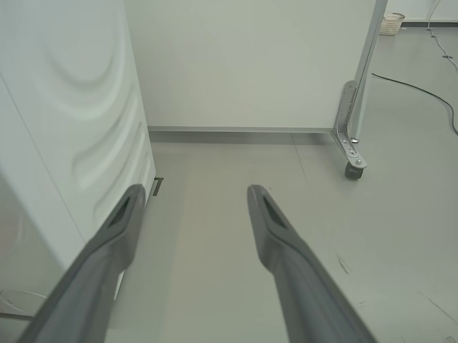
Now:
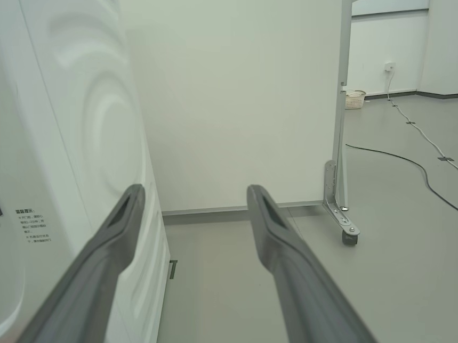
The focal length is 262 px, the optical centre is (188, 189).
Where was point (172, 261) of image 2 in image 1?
[157, 179]
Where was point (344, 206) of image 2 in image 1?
[354, 138]
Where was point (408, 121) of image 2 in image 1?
[445, 54]
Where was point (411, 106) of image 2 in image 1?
[451, 40]
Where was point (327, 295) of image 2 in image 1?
on the gripper
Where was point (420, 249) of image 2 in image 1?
[429, 192]
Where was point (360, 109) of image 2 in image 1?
[394, 37]
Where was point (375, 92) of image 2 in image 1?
[415, 18]
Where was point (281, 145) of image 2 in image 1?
[297, 54]
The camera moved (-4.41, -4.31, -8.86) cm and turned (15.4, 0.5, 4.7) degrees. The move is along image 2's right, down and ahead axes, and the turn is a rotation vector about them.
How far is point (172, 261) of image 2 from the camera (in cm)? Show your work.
Same point in image 1: (157, 179)
Lens distortion: small
Corrected for the turn = (157, 179) rotated by (-15.4, -0.5, -4.7) degrees = (156, 253)
Parallax in x = 156 − 172 = -16 px
Pixels from centre = 156 − 188 = -32 px
Depth = (focal length × move right − pixels from centre × move ahead) ÷ parallax = (262 × (-4.41) − (-32) × (-8.86)) ÷ (-16) = (-1155.42 − 283.52) ÷ (-16) = -1438.94 ÷ (-16) = 89.9 cm
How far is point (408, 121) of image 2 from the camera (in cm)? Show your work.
Same point in image 1: (445, 54)
Lens distortion: too large to triangulate
Depth ≈ 207.9 cm
